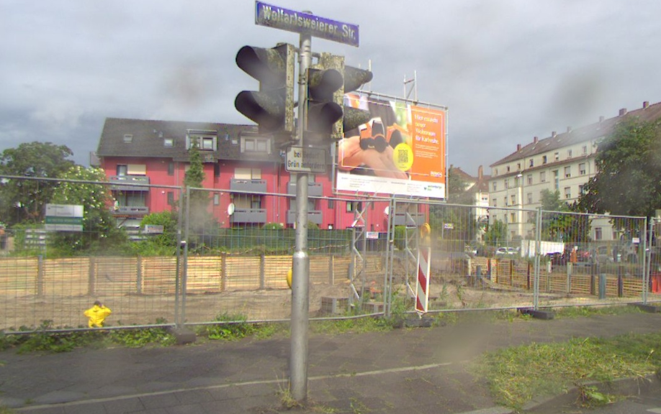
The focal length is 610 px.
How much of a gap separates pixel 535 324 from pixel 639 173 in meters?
35.5

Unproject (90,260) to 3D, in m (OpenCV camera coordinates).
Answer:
(-15.69, 3.40, 40.08)

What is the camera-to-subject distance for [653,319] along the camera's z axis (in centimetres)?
1061

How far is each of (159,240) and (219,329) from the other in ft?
134

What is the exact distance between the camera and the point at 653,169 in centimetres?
4059

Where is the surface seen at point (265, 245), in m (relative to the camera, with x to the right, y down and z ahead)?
(-5.11, 2.88, 47.82)

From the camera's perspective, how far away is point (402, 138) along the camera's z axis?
43.6 ft

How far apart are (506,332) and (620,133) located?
123 ft

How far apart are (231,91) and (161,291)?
37073mm

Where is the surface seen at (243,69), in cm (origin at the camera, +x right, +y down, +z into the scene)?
(-77, -117, 547)

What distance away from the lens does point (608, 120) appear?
43972 mm

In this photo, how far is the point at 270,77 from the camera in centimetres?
555

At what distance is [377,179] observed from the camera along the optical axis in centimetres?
1299

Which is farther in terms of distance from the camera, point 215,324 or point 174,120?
point 174,120

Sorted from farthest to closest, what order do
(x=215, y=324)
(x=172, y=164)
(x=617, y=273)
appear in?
(x=172, y=164)
(x=617, y=273)
(x=215, y=324)

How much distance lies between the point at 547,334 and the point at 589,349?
4.60 ft

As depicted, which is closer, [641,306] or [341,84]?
[341,84]

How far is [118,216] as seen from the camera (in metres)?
49.9

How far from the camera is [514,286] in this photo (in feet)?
148

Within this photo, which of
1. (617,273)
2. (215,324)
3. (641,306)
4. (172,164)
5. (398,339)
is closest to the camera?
(215,324)

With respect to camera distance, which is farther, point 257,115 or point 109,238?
point 109,238

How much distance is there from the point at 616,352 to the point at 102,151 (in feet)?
188

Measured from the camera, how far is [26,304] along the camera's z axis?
29.8m
